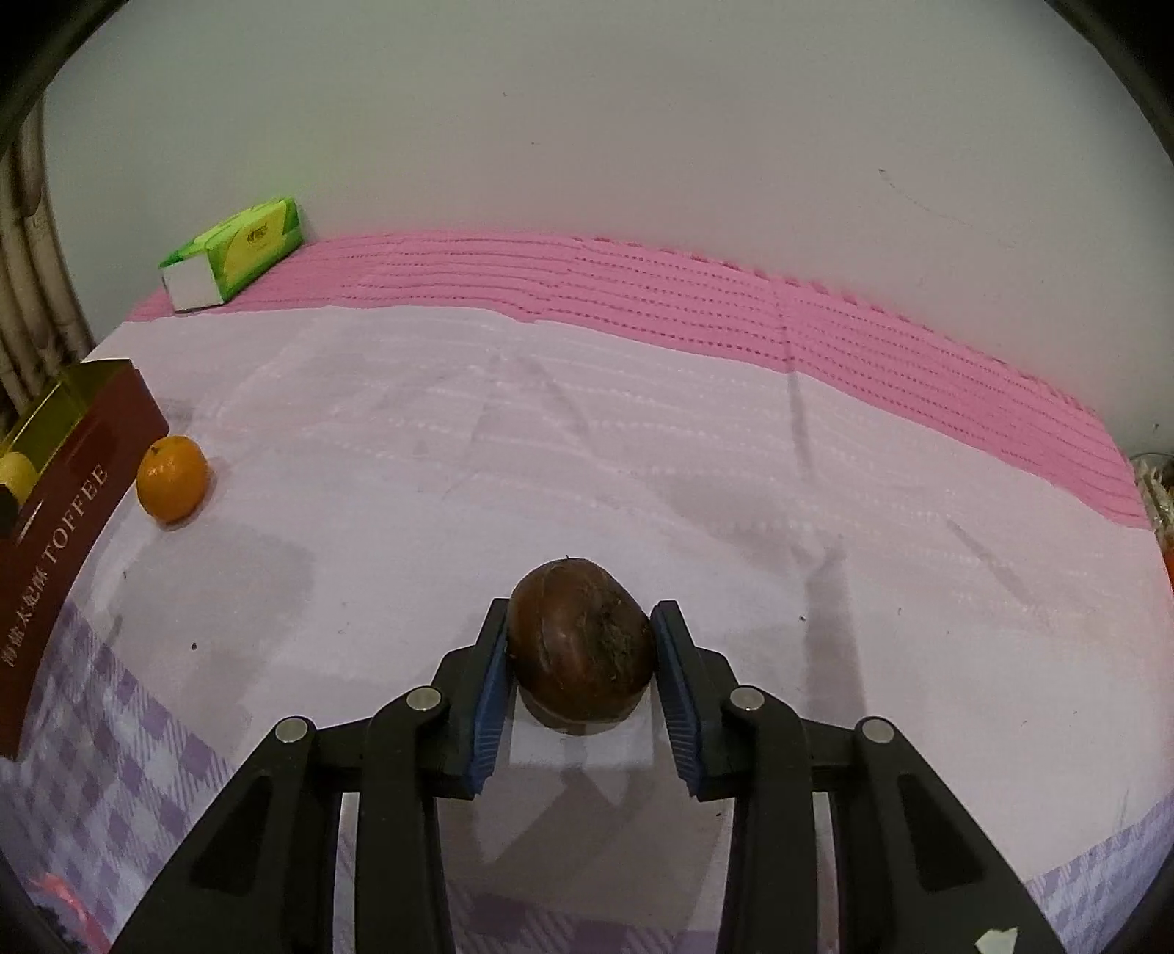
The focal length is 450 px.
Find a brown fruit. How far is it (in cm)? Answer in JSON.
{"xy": [580, 647], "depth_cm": 9.4}
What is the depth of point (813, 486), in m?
0.165
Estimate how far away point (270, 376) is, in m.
0.202
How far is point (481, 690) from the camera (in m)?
0.079
